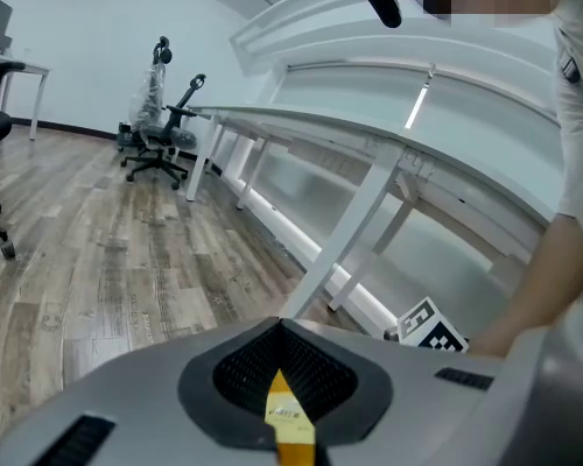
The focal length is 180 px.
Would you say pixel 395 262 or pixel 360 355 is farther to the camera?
pixel 395 262

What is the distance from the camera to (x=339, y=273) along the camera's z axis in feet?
4.07

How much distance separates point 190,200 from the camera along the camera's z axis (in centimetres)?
127.0

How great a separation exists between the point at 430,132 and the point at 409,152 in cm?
101.9

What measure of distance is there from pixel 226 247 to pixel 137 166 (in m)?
1.39

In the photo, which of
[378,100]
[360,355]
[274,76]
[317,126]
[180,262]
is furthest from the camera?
[274,76]

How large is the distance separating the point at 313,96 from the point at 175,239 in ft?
6.11

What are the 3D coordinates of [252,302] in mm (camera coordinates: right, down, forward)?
(-167, 303, 724)

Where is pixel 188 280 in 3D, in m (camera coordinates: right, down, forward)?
(-0.422, 0.196, 0.643)

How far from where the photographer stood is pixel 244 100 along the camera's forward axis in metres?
2.13

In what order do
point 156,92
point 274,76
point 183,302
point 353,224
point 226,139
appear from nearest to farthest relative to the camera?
point 353,224 < point 183,302 < point 156,92 < point 274,76 < point 226,139

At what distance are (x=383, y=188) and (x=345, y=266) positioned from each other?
1001 mm

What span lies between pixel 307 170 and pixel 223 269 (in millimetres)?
1192

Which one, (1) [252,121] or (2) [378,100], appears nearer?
(1) [252,121]

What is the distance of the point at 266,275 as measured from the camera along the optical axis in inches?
37.23

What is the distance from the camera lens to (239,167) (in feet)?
7.45

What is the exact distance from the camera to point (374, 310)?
3.396 ft

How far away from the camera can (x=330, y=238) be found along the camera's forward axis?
438mm

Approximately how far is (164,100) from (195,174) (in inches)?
70.38

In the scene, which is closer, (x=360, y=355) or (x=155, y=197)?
(x=360, y=355)

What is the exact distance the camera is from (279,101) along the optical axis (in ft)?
6.34

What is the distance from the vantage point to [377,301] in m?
1.10

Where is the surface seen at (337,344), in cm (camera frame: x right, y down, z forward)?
(2.0, 4.8, 6.8)
